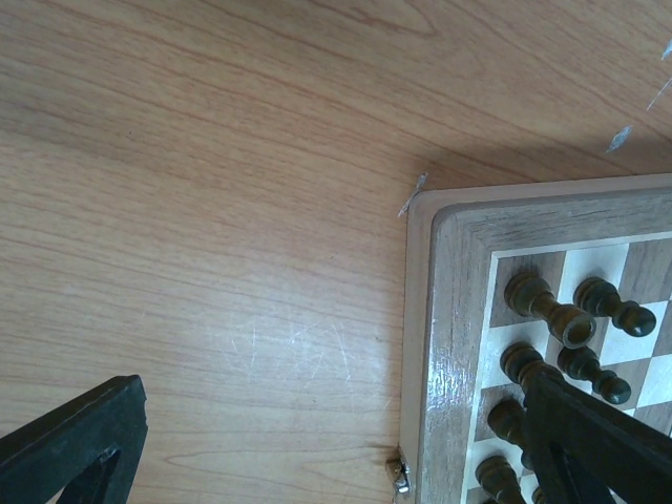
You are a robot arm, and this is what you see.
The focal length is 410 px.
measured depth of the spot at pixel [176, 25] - 0.127 m
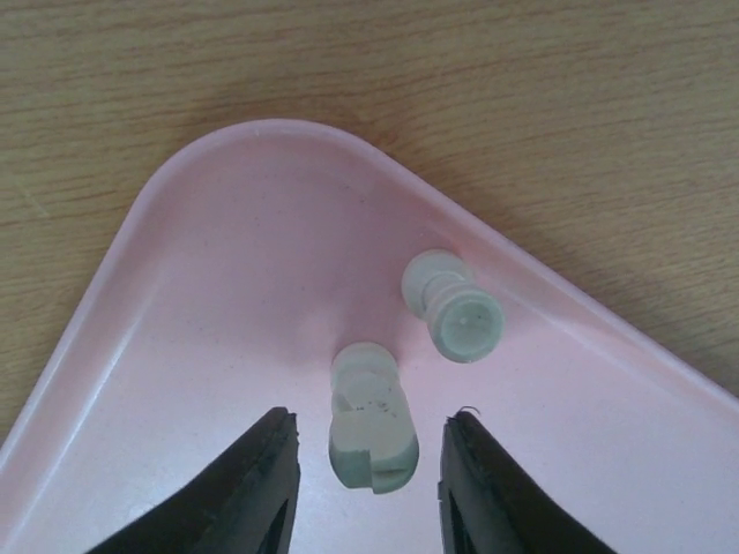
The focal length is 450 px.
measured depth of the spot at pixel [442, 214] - 0.095 m
